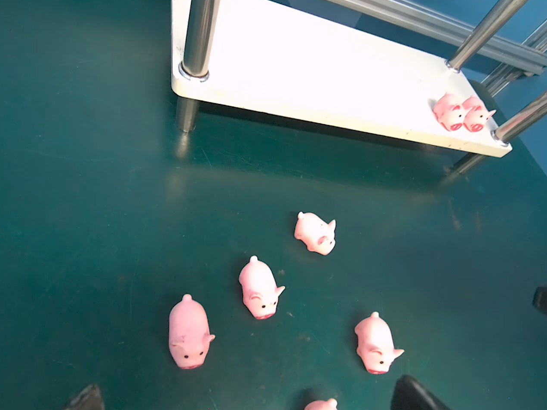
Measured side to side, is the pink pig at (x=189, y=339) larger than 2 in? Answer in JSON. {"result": false}
